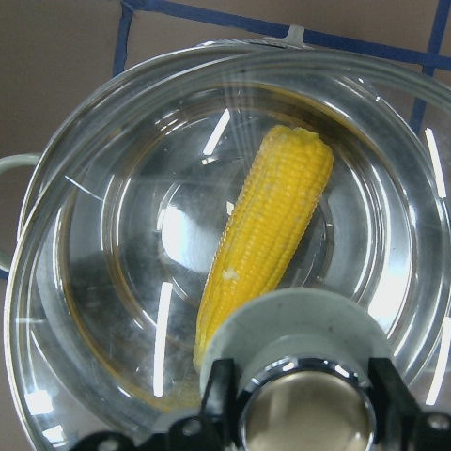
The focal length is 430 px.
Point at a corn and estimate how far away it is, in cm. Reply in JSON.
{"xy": [287, 180], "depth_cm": 26.6}
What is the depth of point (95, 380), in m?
0.256
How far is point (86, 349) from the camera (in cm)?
25.9
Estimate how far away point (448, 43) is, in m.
0.342
